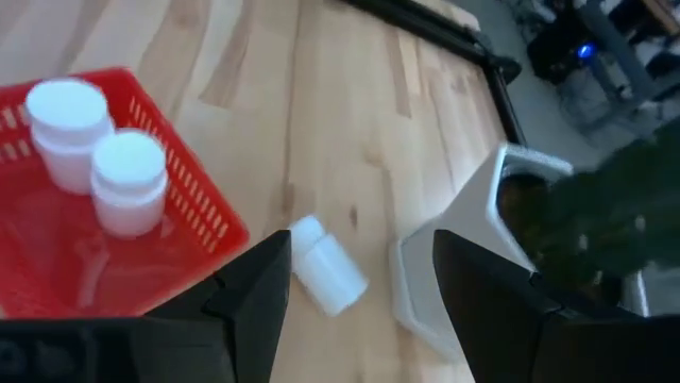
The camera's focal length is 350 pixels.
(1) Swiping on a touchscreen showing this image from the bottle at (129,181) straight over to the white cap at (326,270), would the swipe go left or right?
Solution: Right
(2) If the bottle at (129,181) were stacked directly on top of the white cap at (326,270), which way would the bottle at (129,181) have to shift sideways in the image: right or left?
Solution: Right
